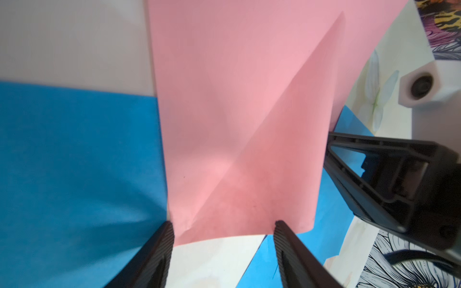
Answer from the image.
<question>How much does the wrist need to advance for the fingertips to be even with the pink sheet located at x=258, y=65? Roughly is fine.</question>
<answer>3cm along the approach axis.</answer>
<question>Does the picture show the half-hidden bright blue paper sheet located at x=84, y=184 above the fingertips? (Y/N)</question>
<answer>Y.</answer>
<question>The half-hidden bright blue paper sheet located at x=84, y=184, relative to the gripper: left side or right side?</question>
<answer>The half-hidden bright blue paper sheet located at x=84, y=184? left.</answer>
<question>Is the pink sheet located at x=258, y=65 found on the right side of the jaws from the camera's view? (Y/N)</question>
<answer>Y</answer>
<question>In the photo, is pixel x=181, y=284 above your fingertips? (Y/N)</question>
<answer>N.</answer>
